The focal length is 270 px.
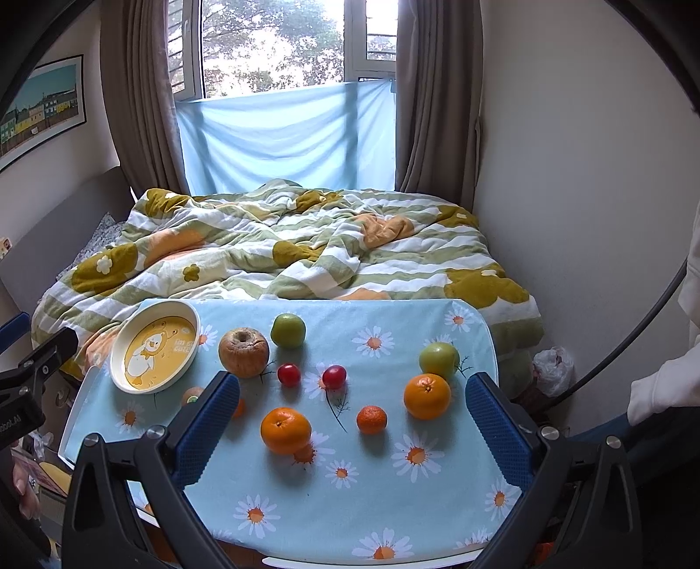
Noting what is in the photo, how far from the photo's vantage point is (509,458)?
0.07 metres

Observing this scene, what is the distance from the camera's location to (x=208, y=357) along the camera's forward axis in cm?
38.0

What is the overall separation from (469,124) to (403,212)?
61.9cm

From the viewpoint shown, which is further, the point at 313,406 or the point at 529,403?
the point at 529,403

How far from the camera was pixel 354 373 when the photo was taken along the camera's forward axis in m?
0.37

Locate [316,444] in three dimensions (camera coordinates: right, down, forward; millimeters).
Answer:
(-40, 175, 291)

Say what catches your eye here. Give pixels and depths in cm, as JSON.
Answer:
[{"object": "brown apple", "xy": [243, 352], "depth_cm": 32.0}, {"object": "small table", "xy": [280, 504], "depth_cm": 23.2}, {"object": "plastic bag", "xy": [552, 365], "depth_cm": 62.9}, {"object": "yellow duck bowl", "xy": [155, 346], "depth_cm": 38.1}, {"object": "striped flower quilt", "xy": [284, 245], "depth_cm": 84.7}]

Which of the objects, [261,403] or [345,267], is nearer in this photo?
[261,403]

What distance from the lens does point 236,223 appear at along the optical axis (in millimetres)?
988

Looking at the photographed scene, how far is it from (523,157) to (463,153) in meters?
0.49

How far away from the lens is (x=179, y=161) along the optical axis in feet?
3.92

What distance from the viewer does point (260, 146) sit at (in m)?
1.34

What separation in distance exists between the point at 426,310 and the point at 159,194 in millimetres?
1271

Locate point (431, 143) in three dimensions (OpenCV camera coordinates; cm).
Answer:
(42.0, -80.9, 118.3)

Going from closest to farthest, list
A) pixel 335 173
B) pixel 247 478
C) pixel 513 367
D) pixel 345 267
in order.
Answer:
pixel 247 478 → pixel 513 367 → pixel 345 267 → pixel 335 173

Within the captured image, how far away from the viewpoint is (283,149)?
1.36m

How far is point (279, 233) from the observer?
1.02 m

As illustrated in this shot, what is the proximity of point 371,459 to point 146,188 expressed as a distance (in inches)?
71.52
